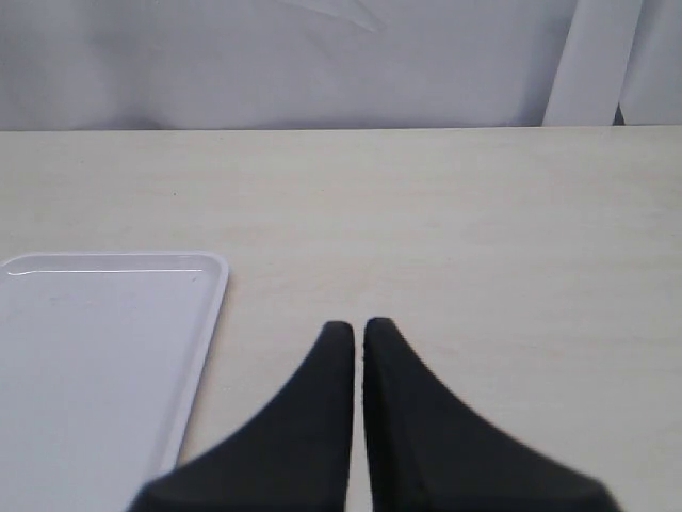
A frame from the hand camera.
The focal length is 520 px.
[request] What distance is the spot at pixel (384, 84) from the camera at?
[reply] 70.4 cm
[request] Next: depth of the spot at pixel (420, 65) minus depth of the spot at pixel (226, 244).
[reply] 20.6 cm
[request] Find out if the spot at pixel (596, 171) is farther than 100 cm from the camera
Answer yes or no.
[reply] No
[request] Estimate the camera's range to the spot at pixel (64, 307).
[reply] 41.2 cm
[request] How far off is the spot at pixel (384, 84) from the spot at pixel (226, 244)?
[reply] 34.6 cm
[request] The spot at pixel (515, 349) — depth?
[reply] 37.5 cm
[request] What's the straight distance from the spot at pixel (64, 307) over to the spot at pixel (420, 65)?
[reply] 50.7 cm
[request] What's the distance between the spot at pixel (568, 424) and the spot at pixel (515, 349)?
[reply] 6.3 cm
